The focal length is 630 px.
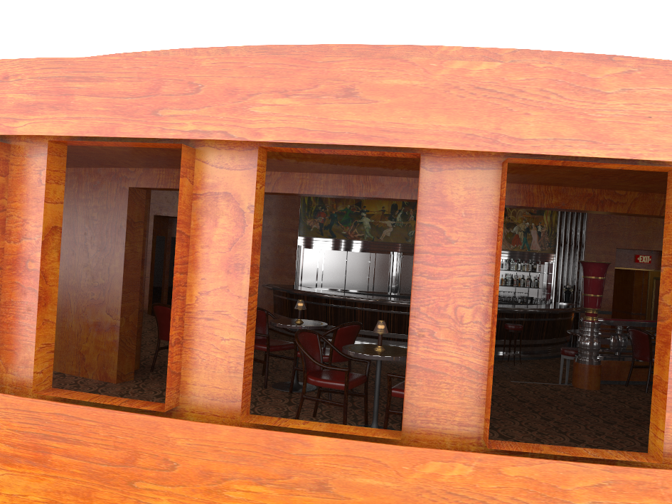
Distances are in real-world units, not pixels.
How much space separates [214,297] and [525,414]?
13.6ft

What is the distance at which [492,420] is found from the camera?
608 centimetres

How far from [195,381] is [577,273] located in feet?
43.5

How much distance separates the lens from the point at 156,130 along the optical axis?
3347 mm

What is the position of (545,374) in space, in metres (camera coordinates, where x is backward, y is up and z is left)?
(-11.14, -2.17, -3.71)

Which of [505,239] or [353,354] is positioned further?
[505,239]

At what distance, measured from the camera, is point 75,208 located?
6899mm

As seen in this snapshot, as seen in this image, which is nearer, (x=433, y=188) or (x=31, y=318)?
(x=433, y=188)

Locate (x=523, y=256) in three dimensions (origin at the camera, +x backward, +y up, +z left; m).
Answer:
(-15.27, -0.12, -4.54)

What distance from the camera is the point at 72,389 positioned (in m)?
6.20

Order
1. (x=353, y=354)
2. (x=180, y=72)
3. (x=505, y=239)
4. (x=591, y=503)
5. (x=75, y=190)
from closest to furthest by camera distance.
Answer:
(x=591, y=503), (x=180, y=72), (x=353, y=354), (x=75, y=190), (x=505, y=239)

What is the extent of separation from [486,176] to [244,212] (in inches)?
51.6

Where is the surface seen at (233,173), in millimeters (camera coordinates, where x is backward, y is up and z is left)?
(-3478, 430, 563)

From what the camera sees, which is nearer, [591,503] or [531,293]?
[591,503]

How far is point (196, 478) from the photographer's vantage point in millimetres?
3265

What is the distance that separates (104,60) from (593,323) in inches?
263

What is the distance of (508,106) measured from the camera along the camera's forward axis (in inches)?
120

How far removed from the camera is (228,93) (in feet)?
10.7

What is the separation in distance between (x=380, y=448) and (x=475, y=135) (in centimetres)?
160

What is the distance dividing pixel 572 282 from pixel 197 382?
43.5 ft

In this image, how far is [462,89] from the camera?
3.07m

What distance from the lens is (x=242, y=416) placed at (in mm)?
3324

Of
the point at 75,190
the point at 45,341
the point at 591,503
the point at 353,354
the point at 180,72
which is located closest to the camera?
the point at 591,503
